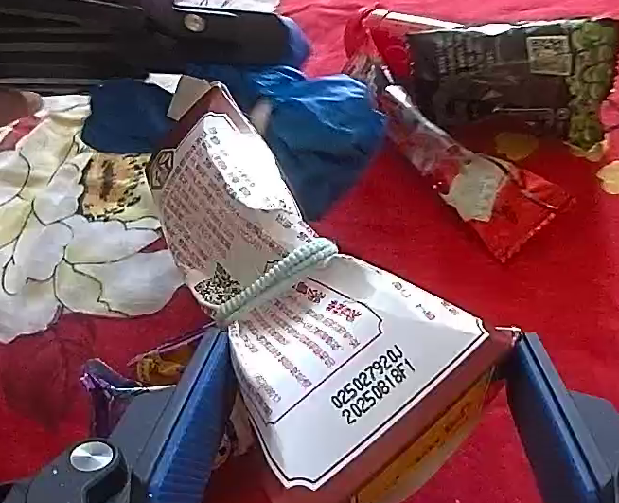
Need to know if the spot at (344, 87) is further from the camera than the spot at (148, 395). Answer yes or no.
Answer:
Yes.
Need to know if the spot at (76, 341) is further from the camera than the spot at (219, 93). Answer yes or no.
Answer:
Yes.
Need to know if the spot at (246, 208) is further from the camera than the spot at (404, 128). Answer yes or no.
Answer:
No.
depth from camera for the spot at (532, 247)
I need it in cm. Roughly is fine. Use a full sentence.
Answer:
From the look of it, the spot at (532, 247) is 17 cm from the camera.
